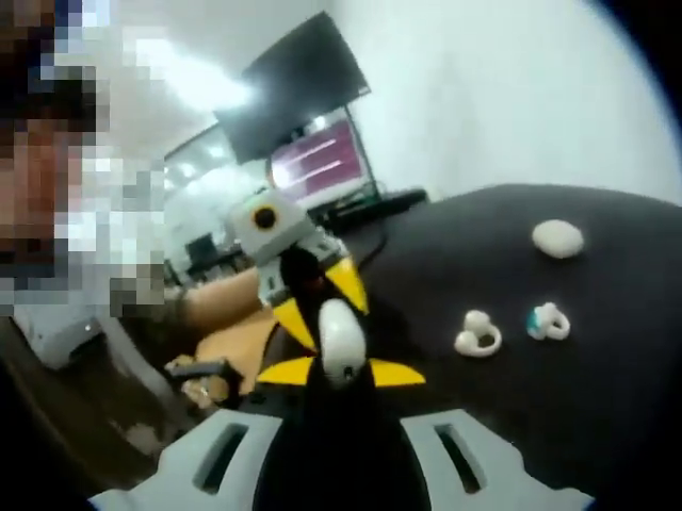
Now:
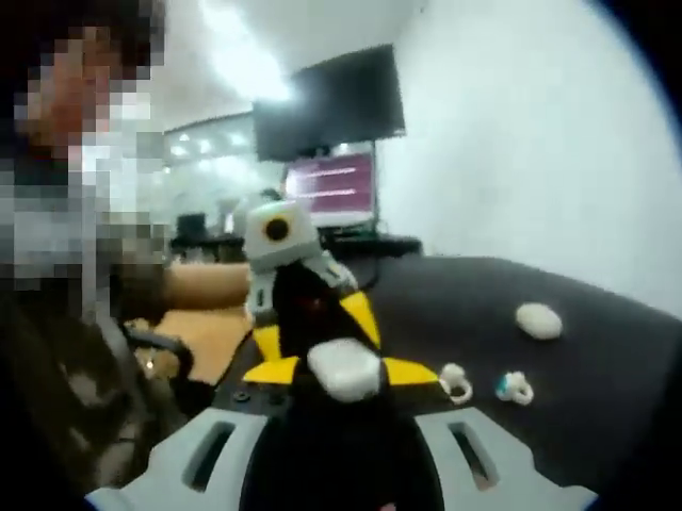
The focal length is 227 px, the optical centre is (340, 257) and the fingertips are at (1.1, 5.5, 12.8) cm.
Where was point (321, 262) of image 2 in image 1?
[313, 239]
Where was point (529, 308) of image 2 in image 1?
[545, 227]
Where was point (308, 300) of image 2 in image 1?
[312, 280]
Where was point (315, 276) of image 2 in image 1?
[309, 253]
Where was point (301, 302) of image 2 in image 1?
[307, 284]
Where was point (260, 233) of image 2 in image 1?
[250, 228]
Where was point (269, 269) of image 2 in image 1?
[270, 259]
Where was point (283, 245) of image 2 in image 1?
[275, 233]
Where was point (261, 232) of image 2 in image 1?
[251, 227]
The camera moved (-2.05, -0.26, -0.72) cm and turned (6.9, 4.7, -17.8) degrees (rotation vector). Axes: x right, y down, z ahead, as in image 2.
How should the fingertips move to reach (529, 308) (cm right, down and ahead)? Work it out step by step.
In image 1: (545, 227)
Lens distortion: large, but it has little effect on this depth
Without the rotation = (545, 227) rotated by (-6.9, -4.7, 17.8) degrees = (510, 313)
Disparity in x = 510 − 529 = -19 px
Pixels from centre = 510 − 340 = 170 px
Depth = (focal length × move right − pixels from centre × move ahead) / disparity = (227 × (-2.05) − 170 × (-0.72)) / (-19) = (-465.35 − (-122.4)) / (-19) = -342.95 / (-19) = 18.1 cm
Right of the camera ≈ 20.9 cm
Down from the camera ≈ 5.7 cm
From the fingertips = (right, down, depth) − fingertips = (20.9, 5.7, 18.1) − (1.1, 5.5, 12.8) = (19.8, 0.2, 5.3) cm
Between the fingers? no
